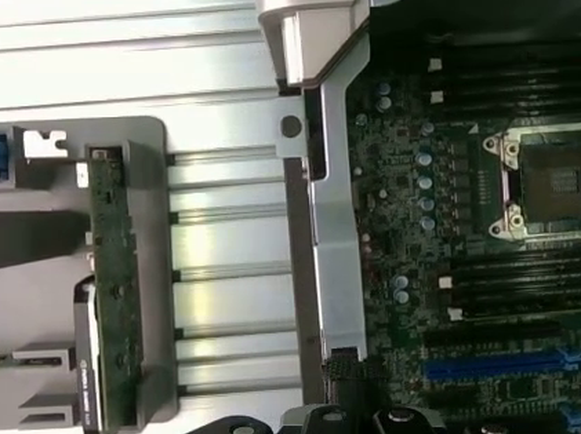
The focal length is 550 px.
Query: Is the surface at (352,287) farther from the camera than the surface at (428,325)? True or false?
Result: False
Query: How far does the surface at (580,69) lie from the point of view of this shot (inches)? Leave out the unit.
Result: 13.3
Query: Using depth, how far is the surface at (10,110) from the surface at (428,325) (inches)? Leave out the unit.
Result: 12.5
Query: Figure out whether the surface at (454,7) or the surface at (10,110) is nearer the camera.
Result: surface at (454,7)
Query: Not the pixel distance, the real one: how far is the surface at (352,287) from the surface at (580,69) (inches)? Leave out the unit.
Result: 9.7
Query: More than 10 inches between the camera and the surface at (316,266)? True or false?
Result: False
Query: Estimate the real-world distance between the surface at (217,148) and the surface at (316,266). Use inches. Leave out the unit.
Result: 7.5
